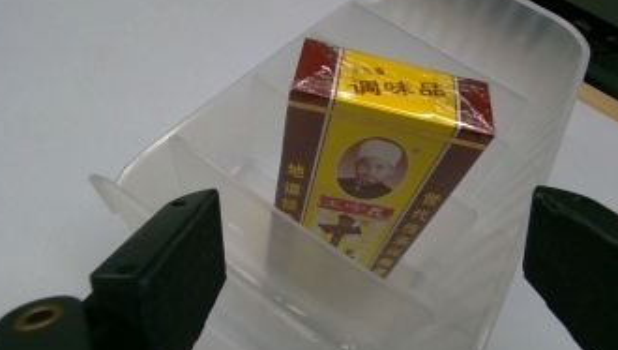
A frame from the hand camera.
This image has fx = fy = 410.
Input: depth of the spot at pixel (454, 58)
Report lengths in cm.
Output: roughly 24.0cm
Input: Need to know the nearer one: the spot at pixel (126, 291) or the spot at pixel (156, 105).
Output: the spot at pixel (126, 291)
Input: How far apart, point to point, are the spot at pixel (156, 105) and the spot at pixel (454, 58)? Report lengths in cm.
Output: roughly 18.7cm
